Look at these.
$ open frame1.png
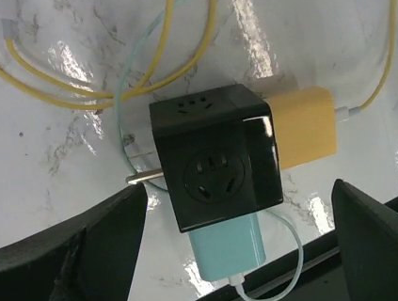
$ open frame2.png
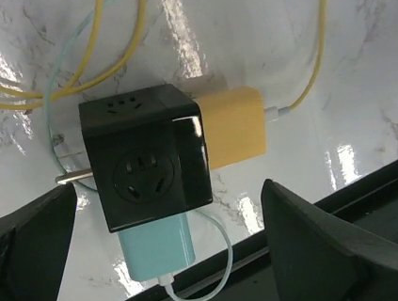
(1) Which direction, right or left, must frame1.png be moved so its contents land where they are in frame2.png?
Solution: Left
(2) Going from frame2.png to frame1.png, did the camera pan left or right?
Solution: Left
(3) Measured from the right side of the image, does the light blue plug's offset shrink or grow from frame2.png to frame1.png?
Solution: Shrink
